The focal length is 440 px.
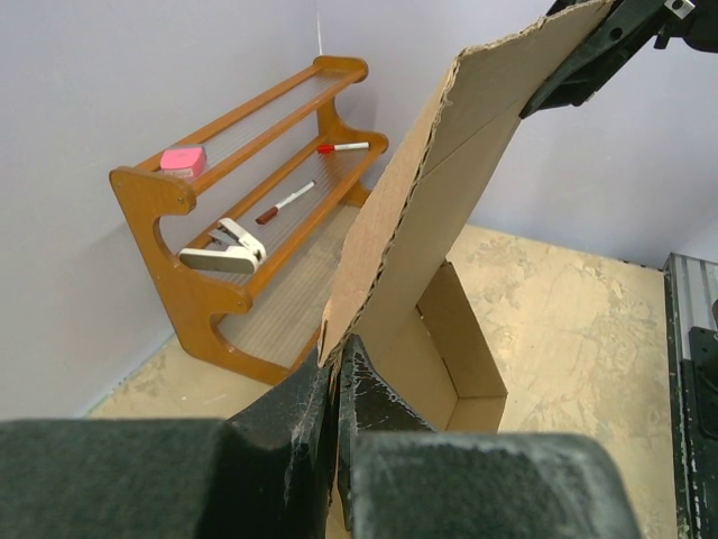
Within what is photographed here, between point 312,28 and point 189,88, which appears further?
point 312,28

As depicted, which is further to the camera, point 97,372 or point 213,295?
point 97,372

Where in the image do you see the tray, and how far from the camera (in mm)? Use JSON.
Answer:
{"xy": [443, 355], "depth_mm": 491}

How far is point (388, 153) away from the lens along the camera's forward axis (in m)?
0.949

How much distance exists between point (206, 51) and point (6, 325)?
442 millimetres

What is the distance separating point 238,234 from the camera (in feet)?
1.924

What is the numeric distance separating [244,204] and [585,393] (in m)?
0.569

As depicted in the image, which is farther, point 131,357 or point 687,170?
point 687,170

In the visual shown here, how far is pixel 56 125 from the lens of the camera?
0.473 m

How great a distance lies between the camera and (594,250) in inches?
34.56

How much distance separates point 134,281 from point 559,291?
26.80 inches

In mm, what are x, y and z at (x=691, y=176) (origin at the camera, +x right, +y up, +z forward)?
(550, 162, 726)

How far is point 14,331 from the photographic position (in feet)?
1.602

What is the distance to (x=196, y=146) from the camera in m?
0.500

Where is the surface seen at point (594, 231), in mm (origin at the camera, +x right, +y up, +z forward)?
(452, 82, 855)

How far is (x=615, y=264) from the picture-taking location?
0.808 meters

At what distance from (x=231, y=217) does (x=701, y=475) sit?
0.692 metres

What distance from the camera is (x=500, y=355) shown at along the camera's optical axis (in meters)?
0.651
